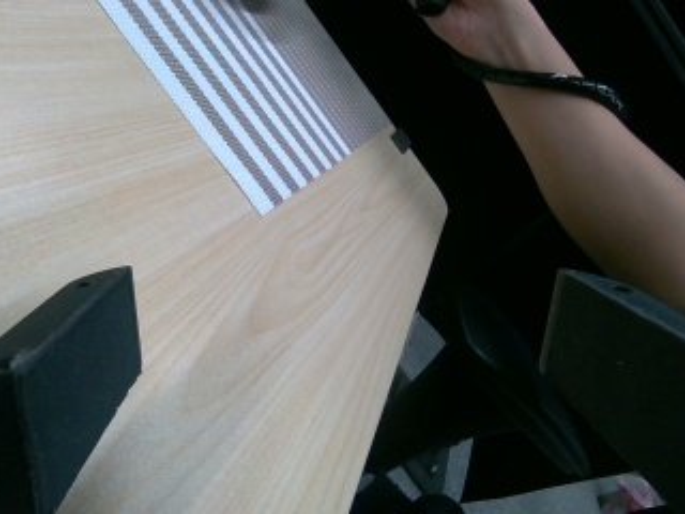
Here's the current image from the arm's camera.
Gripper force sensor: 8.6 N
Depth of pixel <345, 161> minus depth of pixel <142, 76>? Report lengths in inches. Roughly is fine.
5 inches
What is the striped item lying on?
The striped item is lying on a light wooden table.
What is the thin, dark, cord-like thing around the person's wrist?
It looks like a dark bracelet or wrist strap.
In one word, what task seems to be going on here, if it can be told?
Unclear
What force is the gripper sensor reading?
The gripper force sensor reads 8.6 N.
